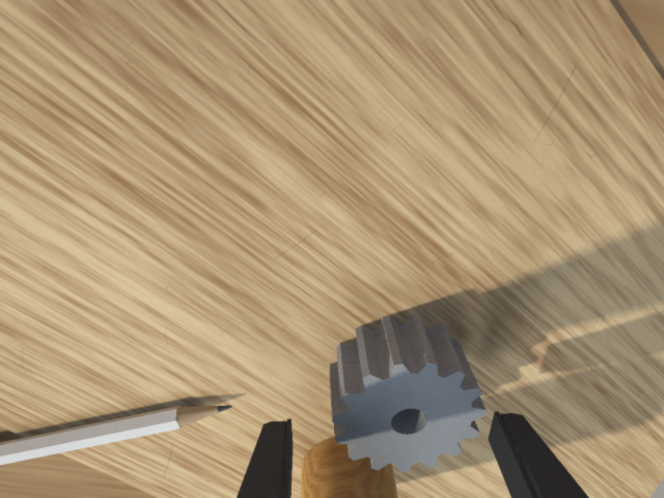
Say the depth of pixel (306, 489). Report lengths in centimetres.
14.8 cm.
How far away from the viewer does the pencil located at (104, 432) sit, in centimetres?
14.3 cm.
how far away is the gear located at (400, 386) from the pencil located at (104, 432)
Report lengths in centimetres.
9.4 cm.
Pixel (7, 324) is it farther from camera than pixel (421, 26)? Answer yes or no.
Yes.
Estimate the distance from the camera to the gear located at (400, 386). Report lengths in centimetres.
12.0 cm.
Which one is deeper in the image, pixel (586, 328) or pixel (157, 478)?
Pixel (157, 478).
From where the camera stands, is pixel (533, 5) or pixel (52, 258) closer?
Pixel (533, 5).
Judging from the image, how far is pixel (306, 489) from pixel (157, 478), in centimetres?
5.6 cm.
